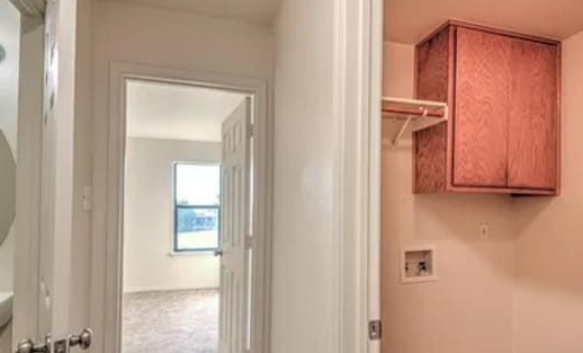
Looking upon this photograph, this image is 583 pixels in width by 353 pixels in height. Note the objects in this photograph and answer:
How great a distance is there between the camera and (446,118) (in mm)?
2097

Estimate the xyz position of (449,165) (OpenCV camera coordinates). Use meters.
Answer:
(0.88, -0.06, 2.08)

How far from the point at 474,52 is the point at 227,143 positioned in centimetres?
173

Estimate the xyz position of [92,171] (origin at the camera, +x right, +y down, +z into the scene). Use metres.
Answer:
(-1.00, -0.02, 1.86)

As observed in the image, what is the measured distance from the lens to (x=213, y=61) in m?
2.13

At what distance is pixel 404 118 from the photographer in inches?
92.2

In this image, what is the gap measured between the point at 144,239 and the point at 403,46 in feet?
15.0

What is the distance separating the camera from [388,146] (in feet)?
7.74

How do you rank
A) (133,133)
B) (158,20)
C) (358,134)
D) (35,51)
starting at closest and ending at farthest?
(358,134)
(35,51)
(158,20)
(133,133)

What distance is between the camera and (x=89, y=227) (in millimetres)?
1804

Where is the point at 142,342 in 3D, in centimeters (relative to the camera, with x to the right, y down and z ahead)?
(-140, 155, 343)

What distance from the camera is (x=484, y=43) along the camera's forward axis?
2.16 metres

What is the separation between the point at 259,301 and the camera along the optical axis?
2117mm

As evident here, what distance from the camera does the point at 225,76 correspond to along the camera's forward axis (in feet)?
7.00

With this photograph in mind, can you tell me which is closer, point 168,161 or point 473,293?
point 473,293

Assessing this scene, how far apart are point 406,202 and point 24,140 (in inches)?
82.9

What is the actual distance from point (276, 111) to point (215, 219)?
161 inches

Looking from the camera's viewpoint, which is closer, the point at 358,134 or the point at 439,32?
the point at 358,134

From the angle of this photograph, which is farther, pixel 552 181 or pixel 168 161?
pixel 168 161

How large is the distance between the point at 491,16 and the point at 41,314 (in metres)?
2.49

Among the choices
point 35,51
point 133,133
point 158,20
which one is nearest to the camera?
point 35,51

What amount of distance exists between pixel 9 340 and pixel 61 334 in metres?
1.17

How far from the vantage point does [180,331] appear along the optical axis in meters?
3.77
